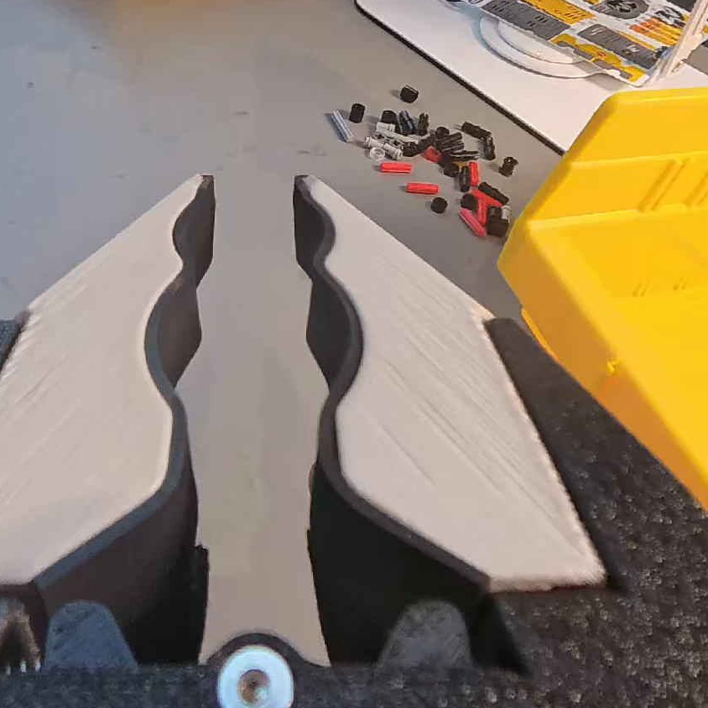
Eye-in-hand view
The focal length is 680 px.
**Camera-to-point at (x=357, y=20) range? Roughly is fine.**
It's 0.43m away.

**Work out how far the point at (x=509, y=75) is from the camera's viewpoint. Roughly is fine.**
The point at (x=509, y=75) sits about 0.41m away.

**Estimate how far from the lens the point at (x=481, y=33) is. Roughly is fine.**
0.44m from the camera.

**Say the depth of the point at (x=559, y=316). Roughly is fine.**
Close to 0.25m.

